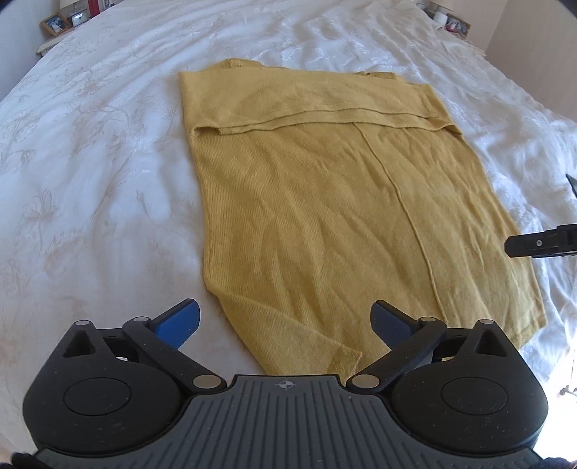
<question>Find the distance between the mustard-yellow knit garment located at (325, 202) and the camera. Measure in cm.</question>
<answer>around 26 centimetres</answer>
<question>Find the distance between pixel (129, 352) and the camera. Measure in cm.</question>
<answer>around 8 centimetres</answer>
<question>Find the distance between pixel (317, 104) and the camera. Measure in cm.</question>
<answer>around 33 centimetres</answer>
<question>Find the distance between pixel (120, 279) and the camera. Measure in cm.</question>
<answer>around 19 centimetres</answer>
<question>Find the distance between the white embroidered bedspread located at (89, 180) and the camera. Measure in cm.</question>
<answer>around 23 centimetres</answer>
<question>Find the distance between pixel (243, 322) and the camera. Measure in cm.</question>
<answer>around 19 centimetres</answer>
